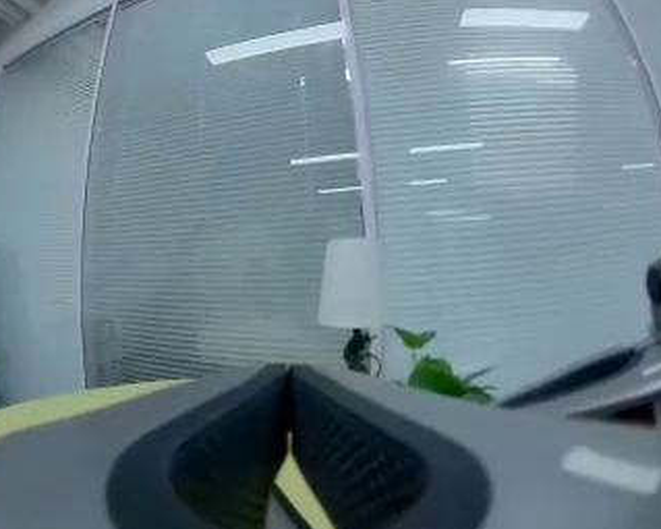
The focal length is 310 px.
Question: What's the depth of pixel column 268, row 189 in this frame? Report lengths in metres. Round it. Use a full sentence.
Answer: In camera coordinates, pixel column 268, row 189 has a depth of 0.93 metres.

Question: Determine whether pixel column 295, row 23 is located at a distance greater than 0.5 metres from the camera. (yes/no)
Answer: yes

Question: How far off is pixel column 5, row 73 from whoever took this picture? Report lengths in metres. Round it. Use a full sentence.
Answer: From the viewpoint of this photo, pixel column 5, row 73 is 1.10 metres away.

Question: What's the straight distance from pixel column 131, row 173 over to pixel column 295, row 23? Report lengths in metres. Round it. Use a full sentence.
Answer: The 3D distance between pixel column 131, row 173 and pixel column 295, row 23 comes to 0.84 metres.

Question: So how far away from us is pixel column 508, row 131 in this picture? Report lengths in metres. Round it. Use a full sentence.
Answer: Looking through the camera, pixel column 508, row 131 is about 0.85 metres away.

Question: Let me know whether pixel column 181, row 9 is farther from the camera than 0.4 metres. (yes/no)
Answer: yes

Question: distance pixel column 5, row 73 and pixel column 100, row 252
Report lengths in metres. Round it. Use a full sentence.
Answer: The Euclidean distance from pixel column 5, row 73 to pixel column 100, row 252 measures 1.65 metres.

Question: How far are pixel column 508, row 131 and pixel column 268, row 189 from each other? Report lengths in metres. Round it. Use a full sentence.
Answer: The distance from pixel column 508, row 131 to pixel column 268, row 189 is 0.76 metres.

